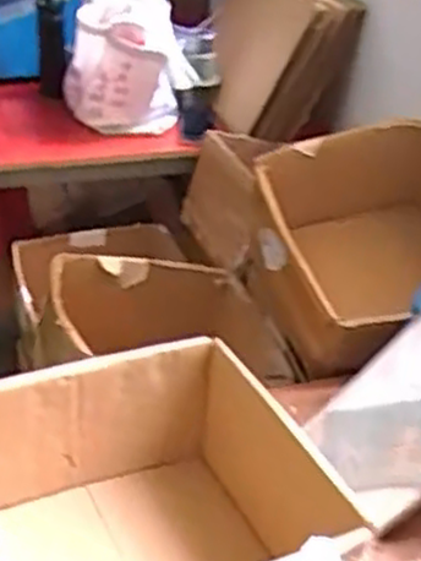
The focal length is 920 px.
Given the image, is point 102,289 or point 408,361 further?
point 102,289

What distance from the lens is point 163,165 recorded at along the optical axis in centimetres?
182.6

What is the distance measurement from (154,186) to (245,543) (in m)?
1.578

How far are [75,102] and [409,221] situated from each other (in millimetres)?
702

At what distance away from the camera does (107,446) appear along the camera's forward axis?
3.308 feet

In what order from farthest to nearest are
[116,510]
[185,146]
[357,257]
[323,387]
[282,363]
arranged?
[185,146], [357,257], [282,363], [323,387], [116,510]

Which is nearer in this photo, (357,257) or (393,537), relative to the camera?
(393,537)

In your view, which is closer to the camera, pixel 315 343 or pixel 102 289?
pixel 315 343

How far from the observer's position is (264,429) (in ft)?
2.966

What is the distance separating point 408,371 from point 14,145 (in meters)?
1.049

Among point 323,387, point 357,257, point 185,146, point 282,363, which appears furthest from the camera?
point 185,146

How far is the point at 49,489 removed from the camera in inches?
39.14

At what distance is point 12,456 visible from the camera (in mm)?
952

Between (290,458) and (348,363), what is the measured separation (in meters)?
0.333

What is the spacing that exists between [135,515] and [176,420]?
11.5 centimetres

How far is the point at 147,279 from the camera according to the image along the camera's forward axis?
1460mm

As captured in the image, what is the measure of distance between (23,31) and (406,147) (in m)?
0.917

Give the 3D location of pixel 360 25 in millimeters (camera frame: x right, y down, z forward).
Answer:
(267, -454, 1684)

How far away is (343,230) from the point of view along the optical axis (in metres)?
1.556

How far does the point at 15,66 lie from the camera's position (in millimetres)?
1956

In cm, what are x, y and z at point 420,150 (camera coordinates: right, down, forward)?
(31.1, -19.2, 138.8)

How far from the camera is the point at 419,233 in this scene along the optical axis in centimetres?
147.7

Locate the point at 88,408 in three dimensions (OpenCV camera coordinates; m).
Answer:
(-0.130, 0.137, 0.970)
